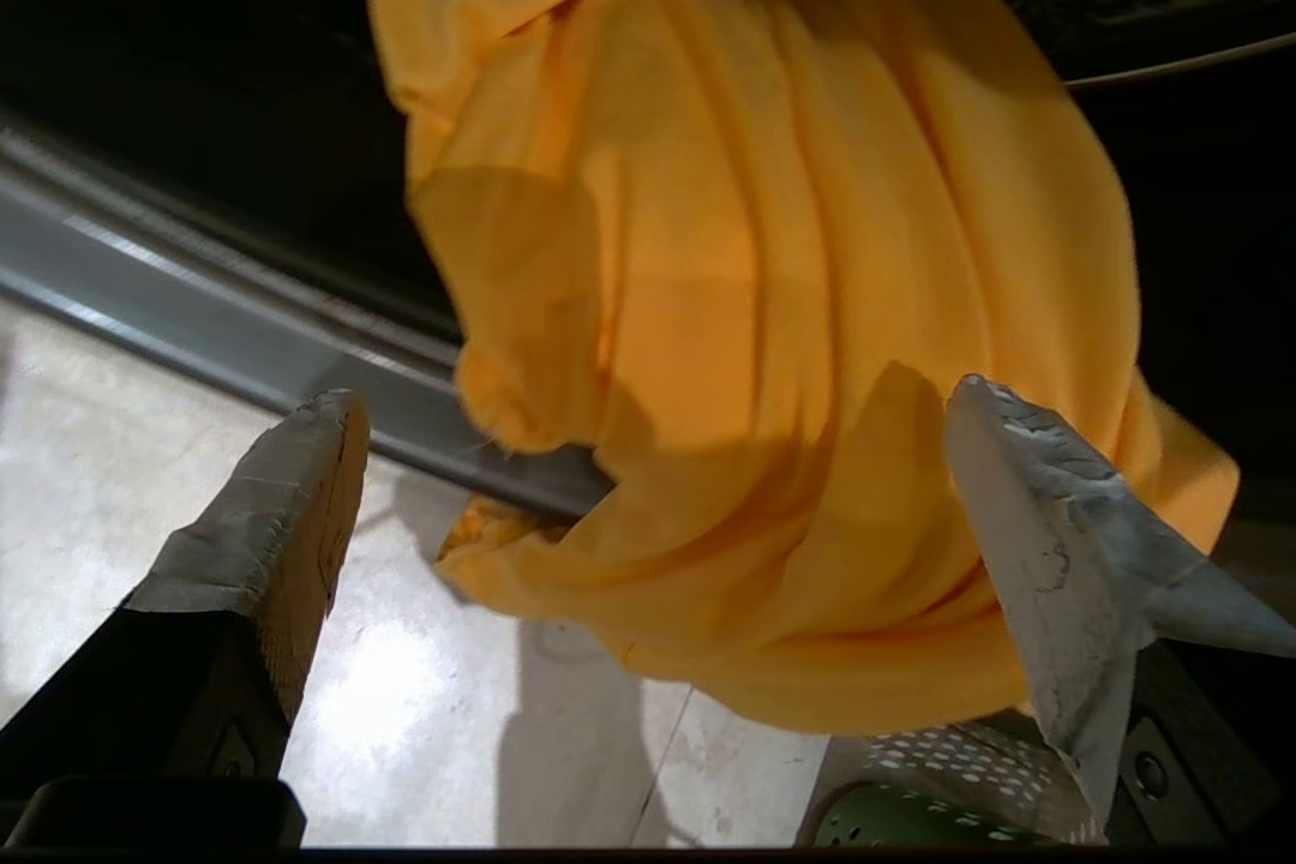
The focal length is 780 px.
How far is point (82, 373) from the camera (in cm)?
51.8
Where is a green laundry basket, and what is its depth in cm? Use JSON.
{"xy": [877, 827], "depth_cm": 58.8}
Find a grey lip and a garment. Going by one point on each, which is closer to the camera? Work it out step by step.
Grey lip: pixel (181, 312), depth ≈ 26.2 cm
Garment: pixel (757, 301), depth ≈ 15.2 cm
Comparison: 15.2 < 26.2
Answer: garment
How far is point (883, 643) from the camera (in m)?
0.17
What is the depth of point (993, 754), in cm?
66.3
